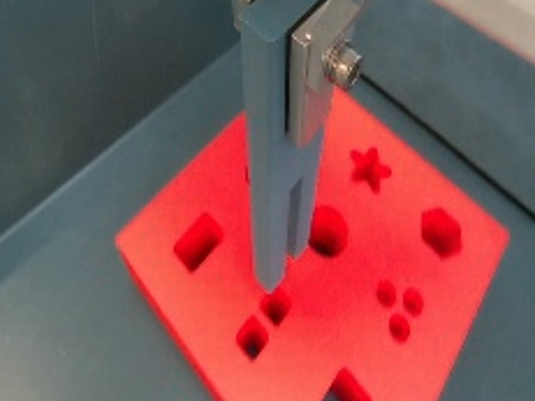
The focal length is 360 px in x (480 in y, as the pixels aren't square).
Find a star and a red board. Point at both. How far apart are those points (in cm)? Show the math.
Star: at (369, 168), depth ≈ 34.3 cm
Red board: at (374, 321), depth ≈ 26.1 cm
Offset across the image ≈ 8.7 cm
Depth offset = 34.3 - 26.1 = 8.2 cm
Total distance = √(offset across the image² + depth offset²) = √(8.7² + 8.2²) = 12.0 cm
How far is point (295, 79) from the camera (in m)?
0.122
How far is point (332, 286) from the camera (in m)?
0.272
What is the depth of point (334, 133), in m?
0.339
